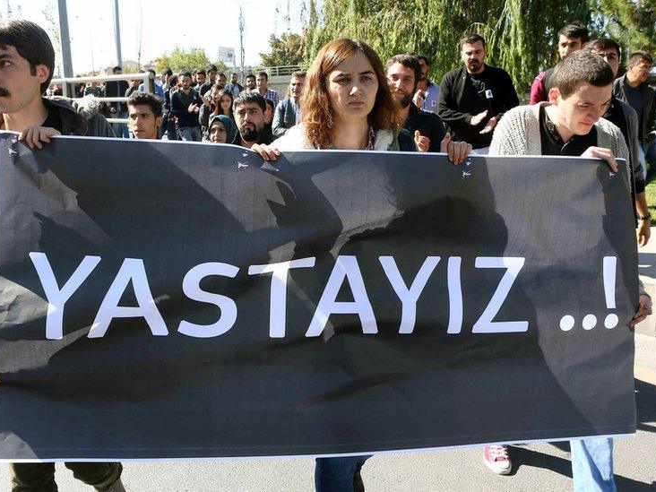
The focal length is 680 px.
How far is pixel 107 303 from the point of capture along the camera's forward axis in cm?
211

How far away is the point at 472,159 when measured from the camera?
2.38 metres

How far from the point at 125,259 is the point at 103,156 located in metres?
0.33

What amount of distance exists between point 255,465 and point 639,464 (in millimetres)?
1801

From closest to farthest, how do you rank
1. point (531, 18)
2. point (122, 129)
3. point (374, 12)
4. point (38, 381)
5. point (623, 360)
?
point (38, 381) < point (623, 360) < point (122, 129) < point (531, 18) < point (374, 12)

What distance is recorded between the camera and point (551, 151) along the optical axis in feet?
8.67

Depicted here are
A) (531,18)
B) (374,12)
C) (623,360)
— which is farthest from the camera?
(374,12)

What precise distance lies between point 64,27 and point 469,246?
1007 cm

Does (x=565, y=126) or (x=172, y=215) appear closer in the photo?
(x=172, y=215)

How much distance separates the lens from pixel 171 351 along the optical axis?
2145 mm

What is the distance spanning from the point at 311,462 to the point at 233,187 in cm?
170

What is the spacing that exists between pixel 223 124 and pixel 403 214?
14.2 feet

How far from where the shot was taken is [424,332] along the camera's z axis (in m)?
2.29

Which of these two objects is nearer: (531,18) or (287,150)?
(287,150)

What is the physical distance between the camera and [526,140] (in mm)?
2627

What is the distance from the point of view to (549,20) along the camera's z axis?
12714 millimetres

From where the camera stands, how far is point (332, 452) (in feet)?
7.23

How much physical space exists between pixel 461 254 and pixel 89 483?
5.20 ft

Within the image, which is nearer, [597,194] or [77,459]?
[77,459]

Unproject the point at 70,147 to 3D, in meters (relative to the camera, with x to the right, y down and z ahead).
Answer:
(-0.81, -0.31, 2.13)

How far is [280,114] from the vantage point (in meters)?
8.16

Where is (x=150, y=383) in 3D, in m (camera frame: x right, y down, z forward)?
(-0.56, 0.43, 2.14)

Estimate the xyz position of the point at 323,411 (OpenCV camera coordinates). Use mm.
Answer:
(-16, 535, 2209)
